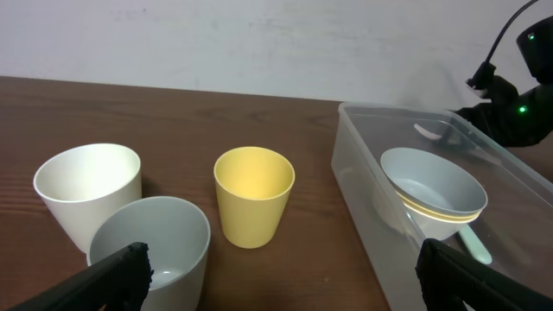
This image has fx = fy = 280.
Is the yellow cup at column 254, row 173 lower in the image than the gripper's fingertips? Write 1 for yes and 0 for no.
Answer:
0
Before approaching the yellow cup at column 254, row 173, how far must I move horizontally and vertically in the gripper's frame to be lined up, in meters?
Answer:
Left by 0.026 meters, down by 0.077 meters
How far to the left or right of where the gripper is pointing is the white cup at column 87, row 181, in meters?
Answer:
Left by 0.182 meters
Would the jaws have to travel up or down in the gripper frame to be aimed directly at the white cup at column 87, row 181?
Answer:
Down
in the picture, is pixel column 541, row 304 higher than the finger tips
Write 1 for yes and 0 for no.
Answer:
0
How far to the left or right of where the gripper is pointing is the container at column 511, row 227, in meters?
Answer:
Right by 0.261 meters
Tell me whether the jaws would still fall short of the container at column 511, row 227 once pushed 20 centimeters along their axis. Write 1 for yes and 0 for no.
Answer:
0
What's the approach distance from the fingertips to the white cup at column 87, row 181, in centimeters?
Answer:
15.7 centimeters
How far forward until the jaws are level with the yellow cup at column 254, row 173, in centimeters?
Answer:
19.2 centimeters
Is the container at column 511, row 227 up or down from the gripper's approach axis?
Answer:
Down
